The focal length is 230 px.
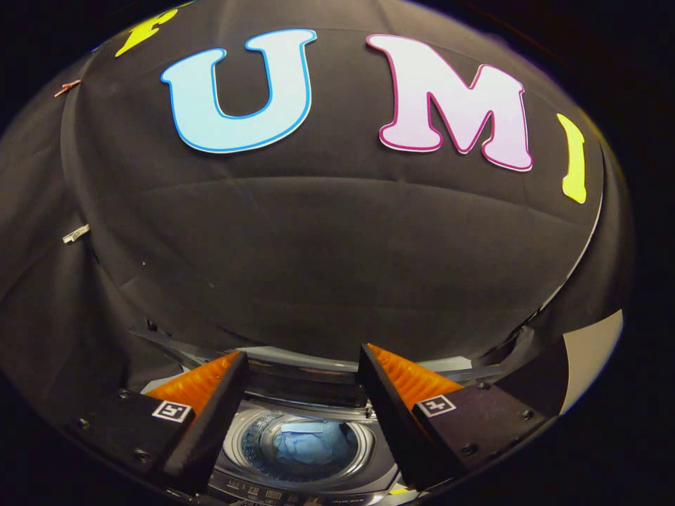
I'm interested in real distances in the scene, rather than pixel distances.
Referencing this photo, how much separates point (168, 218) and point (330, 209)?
1.243 ft

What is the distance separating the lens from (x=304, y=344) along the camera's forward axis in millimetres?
712

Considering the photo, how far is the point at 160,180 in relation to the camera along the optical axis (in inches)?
14.51

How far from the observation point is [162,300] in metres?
0.640

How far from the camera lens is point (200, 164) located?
35.6 centimetres

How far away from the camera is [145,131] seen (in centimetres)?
28.8

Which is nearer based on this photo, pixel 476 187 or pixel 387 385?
pixel 387 385

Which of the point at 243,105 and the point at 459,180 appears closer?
the point at 243,105

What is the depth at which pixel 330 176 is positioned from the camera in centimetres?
37.8

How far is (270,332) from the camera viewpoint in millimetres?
677

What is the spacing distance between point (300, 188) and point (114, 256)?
66.9 cm

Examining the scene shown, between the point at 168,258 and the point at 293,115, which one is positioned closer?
the point at 293,115

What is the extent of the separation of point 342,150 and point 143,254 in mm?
630

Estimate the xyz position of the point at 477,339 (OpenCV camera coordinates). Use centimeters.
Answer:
(57.3, 37.7, 72.8)

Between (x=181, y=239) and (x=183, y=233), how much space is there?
24 millimetres

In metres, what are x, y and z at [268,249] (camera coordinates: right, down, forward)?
(-0.147, -0.008, 0.476)

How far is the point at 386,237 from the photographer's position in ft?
1.466
